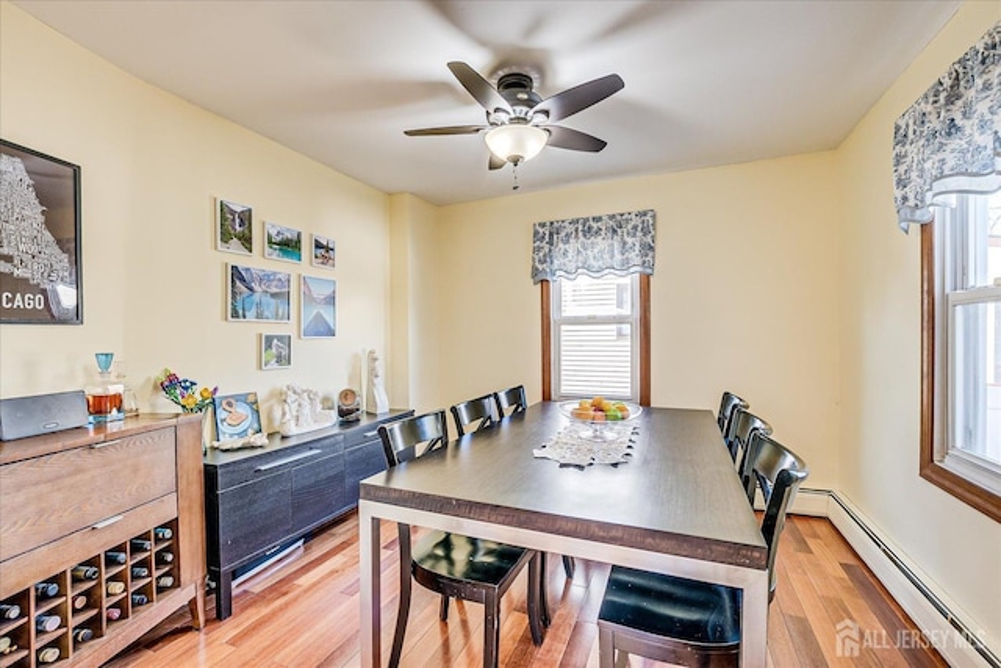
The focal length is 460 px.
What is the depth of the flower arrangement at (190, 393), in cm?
221.9
